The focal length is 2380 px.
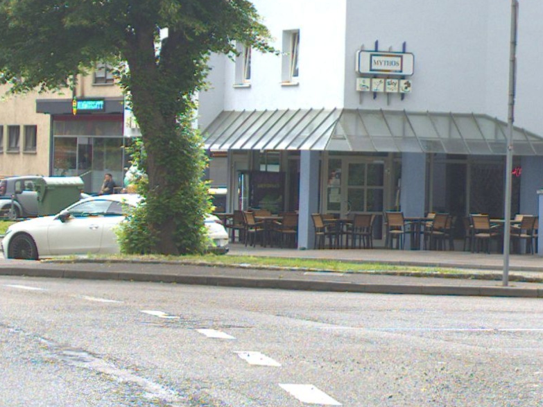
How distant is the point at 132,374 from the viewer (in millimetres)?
17534

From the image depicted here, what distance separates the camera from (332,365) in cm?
1878

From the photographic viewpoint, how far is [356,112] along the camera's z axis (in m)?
56.7

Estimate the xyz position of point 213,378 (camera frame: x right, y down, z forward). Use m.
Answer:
(-0.42, 1.25, 17.08)

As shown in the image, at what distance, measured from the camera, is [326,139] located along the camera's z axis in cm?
5644

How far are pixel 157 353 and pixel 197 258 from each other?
17.3 m

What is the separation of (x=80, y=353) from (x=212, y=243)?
768 inches

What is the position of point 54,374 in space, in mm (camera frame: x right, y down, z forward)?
(-1577, 1232, 17289)

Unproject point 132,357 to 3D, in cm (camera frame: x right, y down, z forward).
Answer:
(-110, 121, 1885)

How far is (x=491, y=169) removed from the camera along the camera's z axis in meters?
60.0

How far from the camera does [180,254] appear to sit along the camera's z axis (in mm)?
38755

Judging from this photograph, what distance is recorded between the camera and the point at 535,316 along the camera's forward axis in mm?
27658

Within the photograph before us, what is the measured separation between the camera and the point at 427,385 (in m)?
17.4

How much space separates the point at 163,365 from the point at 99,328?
4006 millimetres

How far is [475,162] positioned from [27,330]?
39.3m

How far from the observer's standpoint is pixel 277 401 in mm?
15580
